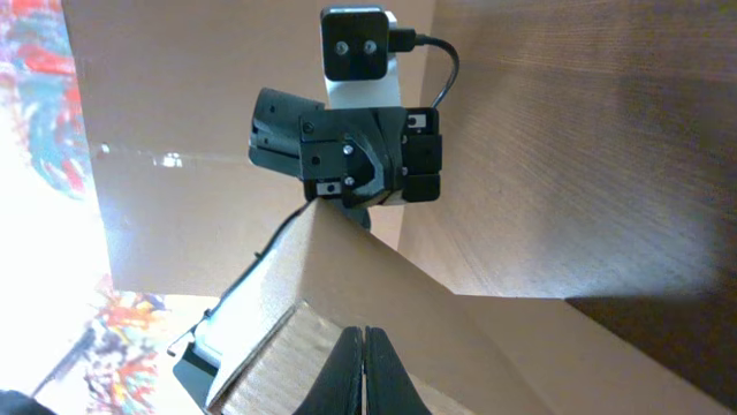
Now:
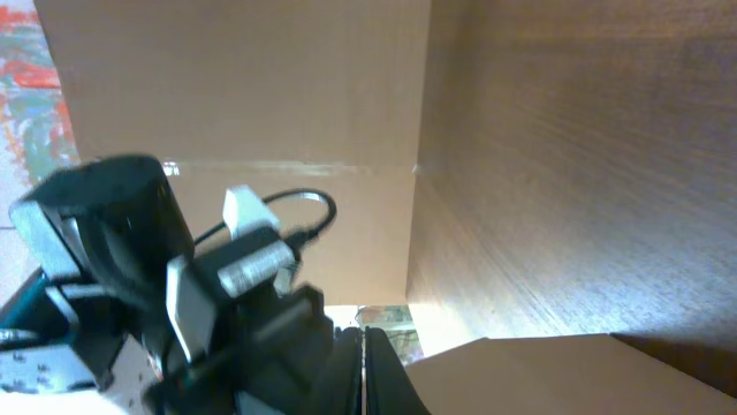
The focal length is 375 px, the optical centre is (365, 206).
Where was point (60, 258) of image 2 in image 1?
moved
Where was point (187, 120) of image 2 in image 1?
[193, 114]
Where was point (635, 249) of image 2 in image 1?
[576, 253]
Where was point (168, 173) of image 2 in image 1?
[171, 164]
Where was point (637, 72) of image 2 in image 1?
[586, 100]
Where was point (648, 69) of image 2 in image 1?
[594, 99]
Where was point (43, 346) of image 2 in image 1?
moved
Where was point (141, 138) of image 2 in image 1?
[148, 129]
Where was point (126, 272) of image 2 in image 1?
moved
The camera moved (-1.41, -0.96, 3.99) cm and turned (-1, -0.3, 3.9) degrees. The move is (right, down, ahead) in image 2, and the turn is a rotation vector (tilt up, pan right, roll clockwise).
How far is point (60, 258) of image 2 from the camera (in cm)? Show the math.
Same point in image 1: it moved, so can't triangulate
Estimated depth ≈ 19.5 cm
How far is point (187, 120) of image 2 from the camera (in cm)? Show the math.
Same point in image 1: (193, 114)
Lens distortion: small
Without the rotation = (193, 114) rotated by (1, 0.3, -3.9) degrees = (189, 119)
Shift in x = 189 - 187 = 2 px, too small to triangulate
Estimated depth ≈ 79.0 cm
